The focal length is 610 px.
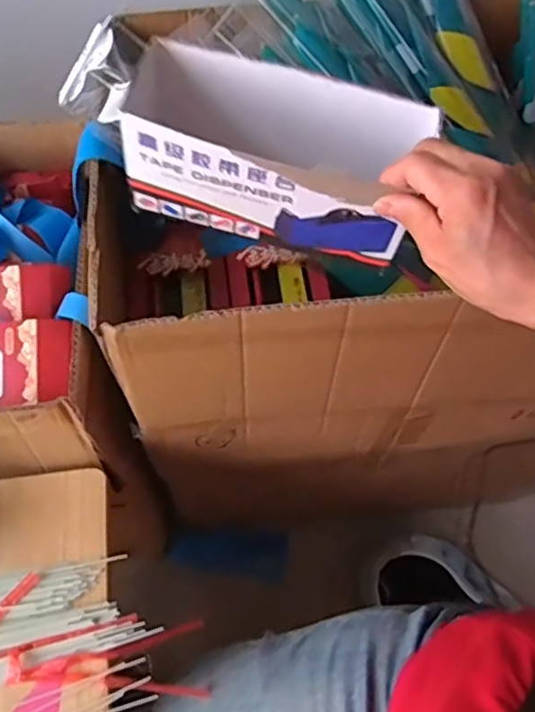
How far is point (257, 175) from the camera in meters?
0.403

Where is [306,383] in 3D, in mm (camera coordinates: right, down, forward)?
(37, 26, 588)

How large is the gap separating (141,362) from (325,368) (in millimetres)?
167

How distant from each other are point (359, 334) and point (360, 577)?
0.650 m

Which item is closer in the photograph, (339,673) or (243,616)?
(339,673)

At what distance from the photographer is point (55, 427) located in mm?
554

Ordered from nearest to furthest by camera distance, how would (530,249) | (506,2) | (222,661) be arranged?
(530,249)
(222,661)
(506,2)

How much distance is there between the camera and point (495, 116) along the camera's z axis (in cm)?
67.1

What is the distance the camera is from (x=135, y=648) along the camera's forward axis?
53.6 cm

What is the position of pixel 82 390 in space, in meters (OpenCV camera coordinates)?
(-0.165, 0.031, 0.542)

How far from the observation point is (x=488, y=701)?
0.404 metres

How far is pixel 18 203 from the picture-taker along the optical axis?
657 millimetres

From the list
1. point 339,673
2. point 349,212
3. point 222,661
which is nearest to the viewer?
point 349,212

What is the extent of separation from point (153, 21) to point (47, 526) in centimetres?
54.0

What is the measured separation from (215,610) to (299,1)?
885 millimetres

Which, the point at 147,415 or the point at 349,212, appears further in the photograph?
the point at 147,415

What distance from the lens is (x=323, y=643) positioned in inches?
21.31

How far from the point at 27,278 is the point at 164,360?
7.75 inches

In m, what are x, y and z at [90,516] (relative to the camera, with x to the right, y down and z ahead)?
(-0.168, 0.153, 0.583)

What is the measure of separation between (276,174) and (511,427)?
456mm

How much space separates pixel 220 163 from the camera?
401mm

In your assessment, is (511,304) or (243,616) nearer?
(511,304)

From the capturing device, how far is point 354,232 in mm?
444
